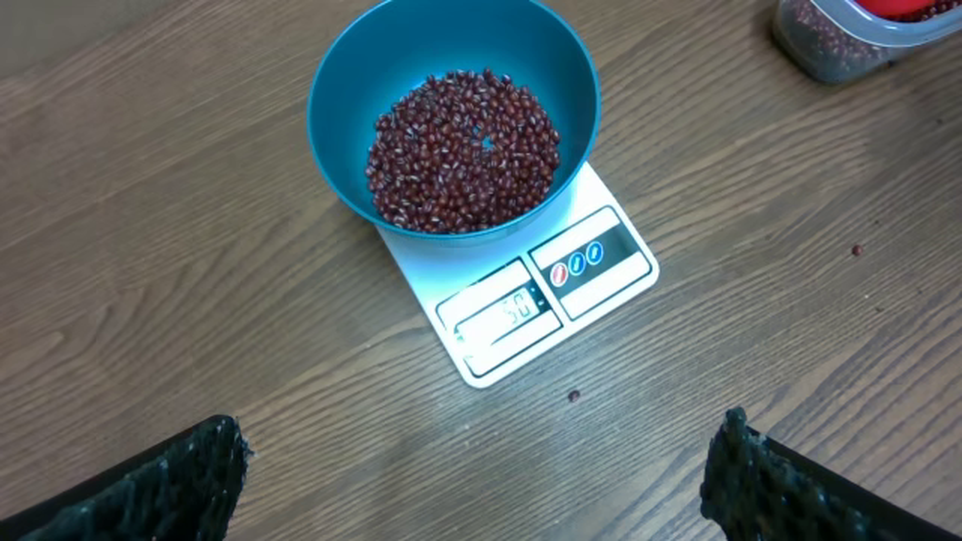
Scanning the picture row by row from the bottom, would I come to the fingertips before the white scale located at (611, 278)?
Yes.

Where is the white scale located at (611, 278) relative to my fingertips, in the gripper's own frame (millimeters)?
Shift 86 millimeters to the right, 77 millimeters down and 223 millimeters forward.

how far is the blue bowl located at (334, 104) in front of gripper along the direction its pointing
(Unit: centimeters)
Estimated 24.2 centimeters.

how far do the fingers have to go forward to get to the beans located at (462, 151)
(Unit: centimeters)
25.3 centimeters more.

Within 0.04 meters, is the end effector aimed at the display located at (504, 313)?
No.

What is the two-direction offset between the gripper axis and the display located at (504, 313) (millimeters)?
To line the gripper up with the display located at (504, 313) in its own frame, it should move 14 millimeters to the right and 95 millimeters down.

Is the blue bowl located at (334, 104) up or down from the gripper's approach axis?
To aim directly at the blue bowl located at (334, 104), the end effector must shift, in its own frame, up.

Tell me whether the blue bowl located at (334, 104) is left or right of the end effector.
The blue bowl located at (334, 104)? left.

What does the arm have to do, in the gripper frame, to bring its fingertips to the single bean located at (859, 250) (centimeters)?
In the end effector's own frame, reaching the single bean located at (859, 250) takes a move of 26.5 centimeters to the right, 6.4 centimeters down and 24.3 centimeters forward.

